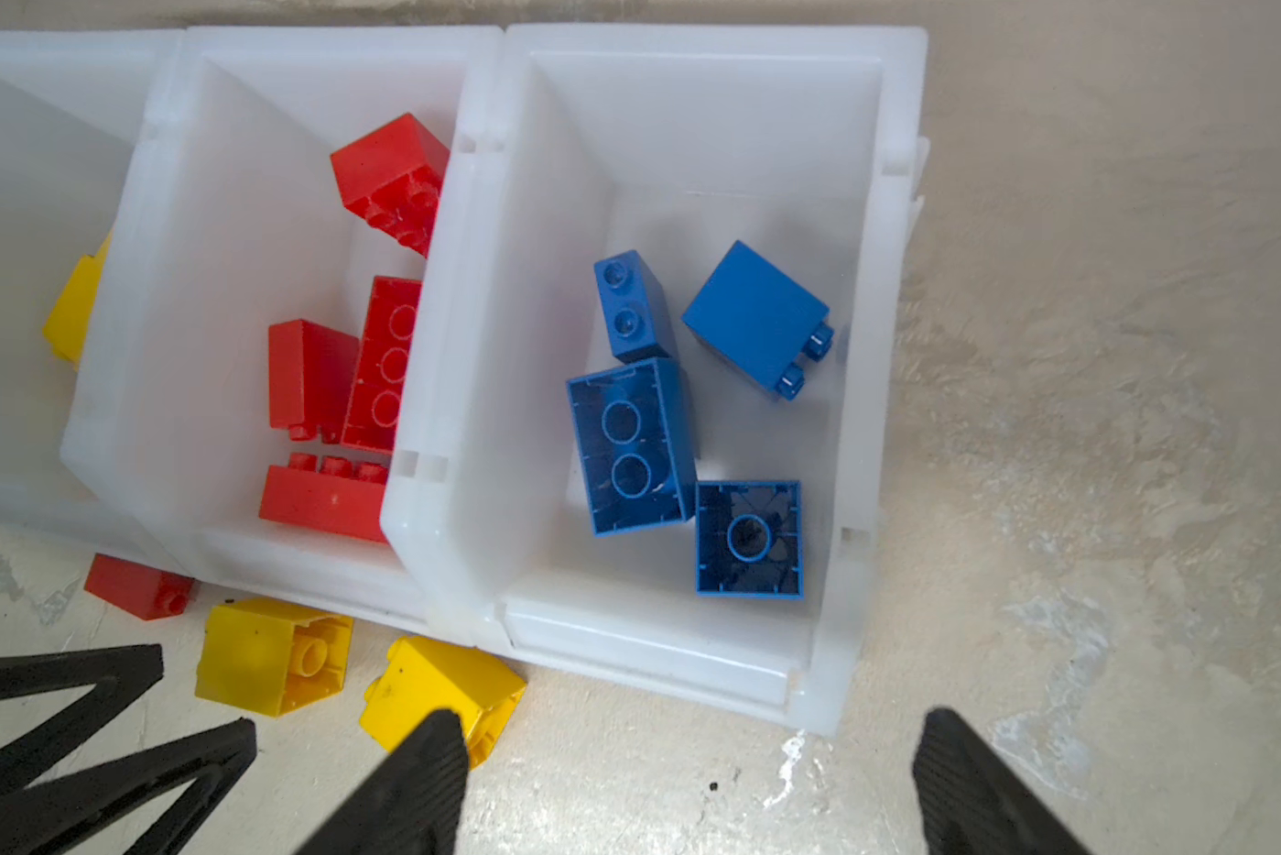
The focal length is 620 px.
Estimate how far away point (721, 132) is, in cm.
20.2
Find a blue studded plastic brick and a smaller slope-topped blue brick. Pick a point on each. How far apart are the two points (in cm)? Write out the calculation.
Blue studded plastic brick: at (631, 418), depth: about 19.9 cm
Smaller slope-topped blue brick: at (753, 314), depth: about 20.3 cm
Difference across the image: about 5.1 cm
Depth difference = 20.3 - 19.9 = 0.4 cm
Distance = sqrt(difference across the image^2 + depth difference^2) = sqrt(5.1^2 + 0.4^2) = 5.1 cm
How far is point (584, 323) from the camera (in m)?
0.239
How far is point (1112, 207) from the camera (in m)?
0.217
